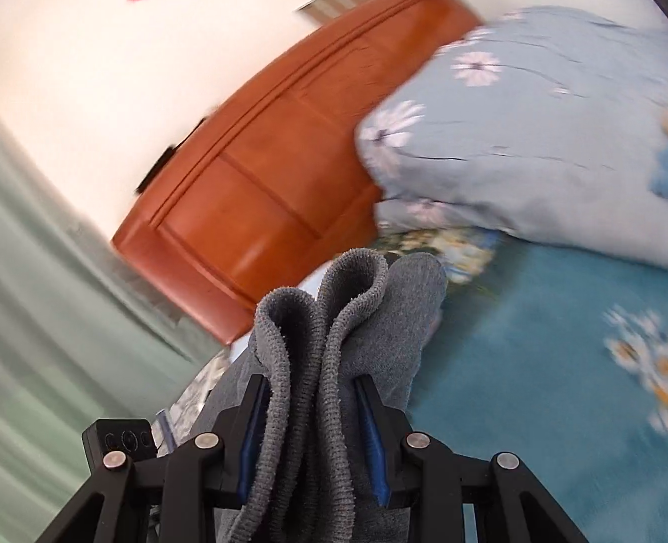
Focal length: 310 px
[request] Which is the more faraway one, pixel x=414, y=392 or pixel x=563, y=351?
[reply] pixel x=414, y=392
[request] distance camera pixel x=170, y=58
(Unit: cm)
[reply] 78.7
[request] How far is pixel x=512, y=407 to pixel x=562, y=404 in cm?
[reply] 6.6
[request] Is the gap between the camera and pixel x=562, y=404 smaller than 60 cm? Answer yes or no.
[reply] yes
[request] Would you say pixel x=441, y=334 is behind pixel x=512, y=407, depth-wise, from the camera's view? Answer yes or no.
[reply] yes
